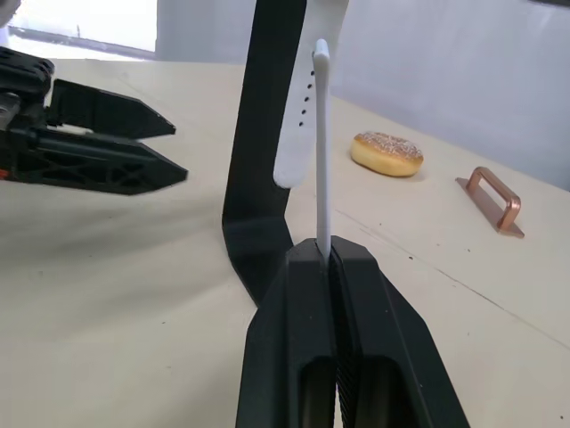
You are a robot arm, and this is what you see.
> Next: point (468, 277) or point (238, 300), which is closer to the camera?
point (238, 300)
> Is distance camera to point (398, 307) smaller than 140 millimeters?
yep
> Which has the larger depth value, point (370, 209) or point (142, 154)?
point (370, 209)
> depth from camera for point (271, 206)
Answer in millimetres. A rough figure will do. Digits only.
259
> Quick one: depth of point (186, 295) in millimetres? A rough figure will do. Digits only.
205
